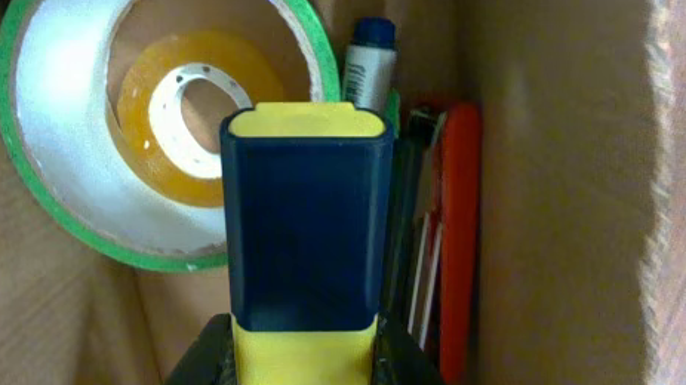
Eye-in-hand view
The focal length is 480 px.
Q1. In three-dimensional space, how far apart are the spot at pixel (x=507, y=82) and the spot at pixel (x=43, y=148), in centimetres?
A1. roughly 12.6 cm

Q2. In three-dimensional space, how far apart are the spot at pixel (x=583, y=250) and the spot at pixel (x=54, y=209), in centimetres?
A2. roughly 13.0 cm

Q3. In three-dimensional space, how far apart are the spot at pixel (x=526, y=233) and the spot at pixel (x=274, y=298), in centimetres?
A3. roughly 7.7 cm

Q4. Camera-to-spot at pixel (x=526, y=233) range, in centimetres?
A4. roughly 12.6 cm

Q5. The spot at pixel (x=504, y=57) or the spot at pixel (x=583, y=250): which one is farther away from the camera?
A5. the spot at pixel (x=504, y=57)

